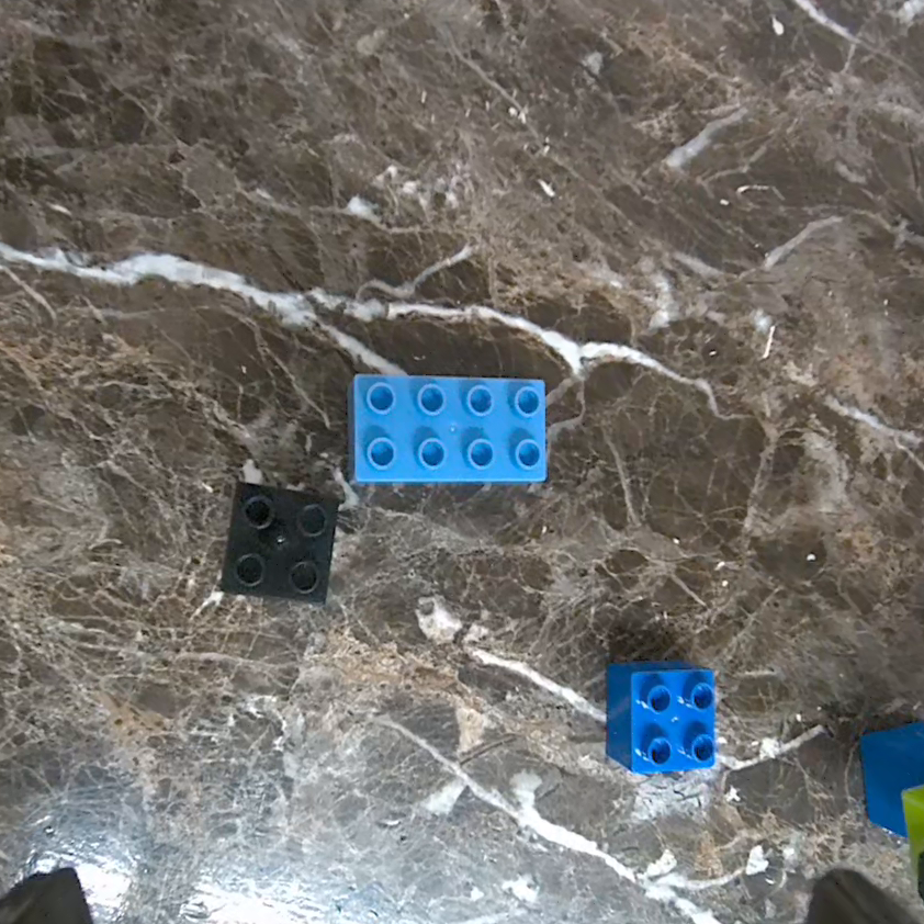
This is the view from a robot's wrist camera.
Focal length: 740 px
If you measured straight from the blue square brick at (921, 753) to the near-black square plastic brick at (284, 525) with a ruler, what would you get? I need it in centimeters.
Approx. 24 cm.

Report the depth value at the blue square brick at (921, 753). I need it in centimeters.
Approx. 27 cm.

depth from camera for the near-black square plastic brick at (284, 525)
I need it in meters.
Approx. 0.22 m.

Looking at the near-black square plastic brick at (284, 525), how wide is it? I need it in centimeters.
Approx. 3 cm.

